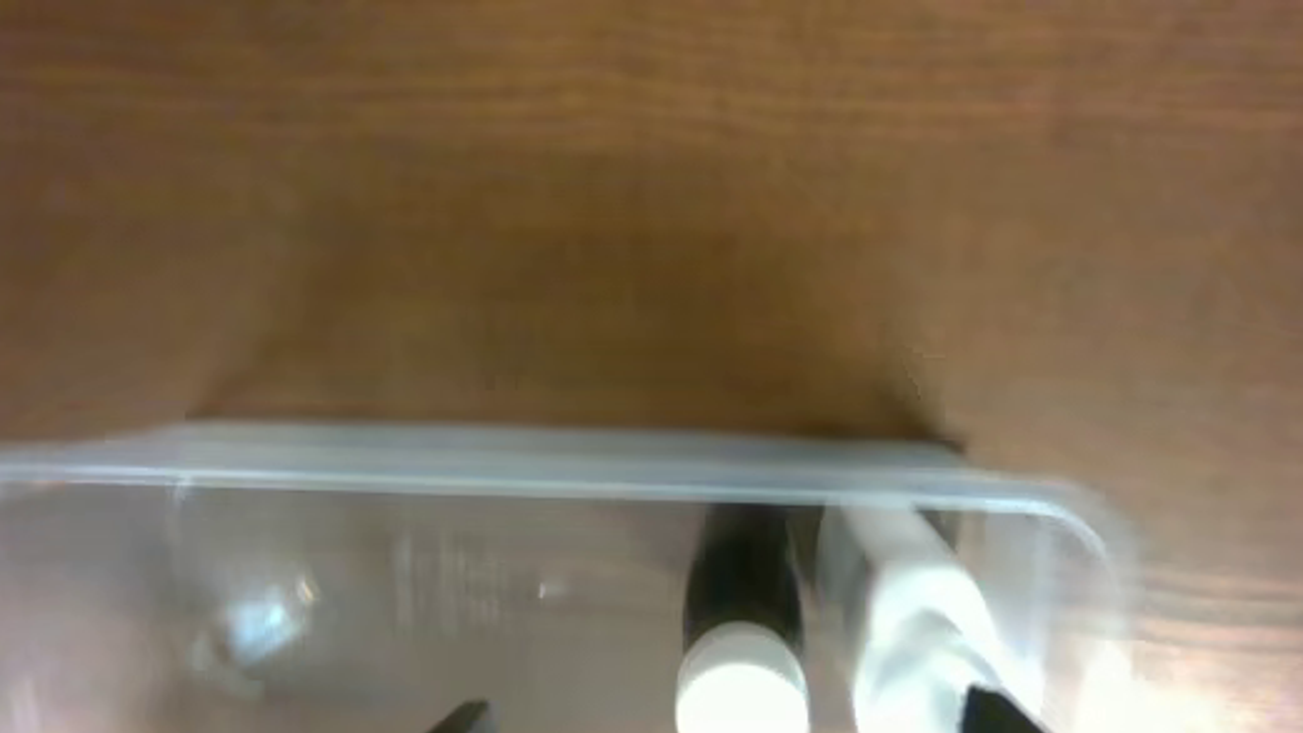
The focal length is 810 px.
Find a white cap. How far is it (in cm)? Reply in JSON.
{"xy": [741, 676], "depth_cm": 18.0}
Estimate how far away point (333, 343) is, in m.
0.288
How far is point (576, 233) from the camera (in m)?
0.276
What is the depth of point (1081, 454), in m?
0.281
